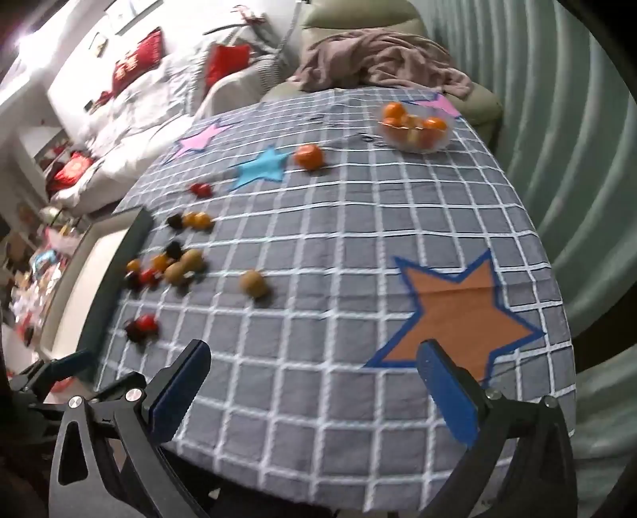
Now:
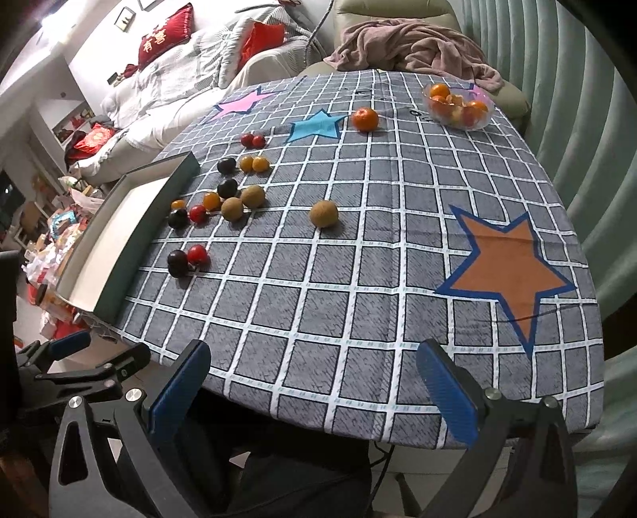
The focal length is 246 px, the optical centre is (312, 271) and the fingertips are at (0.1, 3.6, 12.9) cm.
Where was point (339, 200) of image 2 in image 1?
[274, 262]
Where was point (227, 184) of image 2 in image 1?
[173, 245]
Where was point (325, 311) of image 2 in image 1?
[256, 386]
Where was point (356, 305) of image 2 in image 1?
[283, 381]
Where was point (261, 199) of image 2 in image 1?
[201, 264]
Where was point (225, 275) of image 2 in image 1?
[172, 345]
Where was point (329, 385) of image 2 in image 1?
[259, 453]
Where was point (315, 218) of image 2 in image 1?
[244, 289]
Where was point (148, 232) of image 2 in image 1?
[110, 292]
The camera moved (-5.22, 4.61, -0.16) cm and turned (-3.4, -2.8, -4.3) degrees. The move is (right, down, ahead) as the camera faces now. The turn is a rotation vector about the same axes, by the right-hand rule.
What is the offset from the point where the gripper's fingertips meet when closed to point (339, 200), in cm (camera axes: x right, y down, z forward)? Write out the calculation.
Match in image 1: (274, 262)
Lens distortion: small
Corrected for the turn = (274, 262) rotated by (3.4, 2.8, 4.3) degrees = (287, 245)
Disparity in x = 287 - 339 = -52 px
Pixels from centre = 287 - 312 = -25 px
Depth = (focal length × move right - pixels from centre × move ahead) / disparity = (246 × (-5.22) - (-25) × (-0.16)) / (-52) = (-1284.12 - 4) / (-52) = -1288.12 / (-52) = 24.8 cm
Right of the camera ≈ 2.8 cm
Down from the camera ≈ -7.4 cm
From the fingertips = (right, down, depth) - fingertips = (2.8, -7.4, 24.8) - (0.1, 3.6, 12.9) = (2.7, -11.0, 11.9) cm
Is that point where the fingertips would close? no
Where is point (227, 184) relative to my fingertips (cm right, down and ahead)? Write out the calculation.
Match in image 1: (173, 245)
Lens distortion: too large to triangulate
Estimated depth ≈ 27.1 cm
Right of the camera ≈ -10.3 cm
Down from the camera ≈ -10.4 cm
From the fingertips = (right, down, depth) - fingertips = (-10.3, -10.4, 27.1) - (0.1, 3.6, 12.9) = (-10.4, -14.0, 14.2) cm
Is that point where the fingertips would close? no
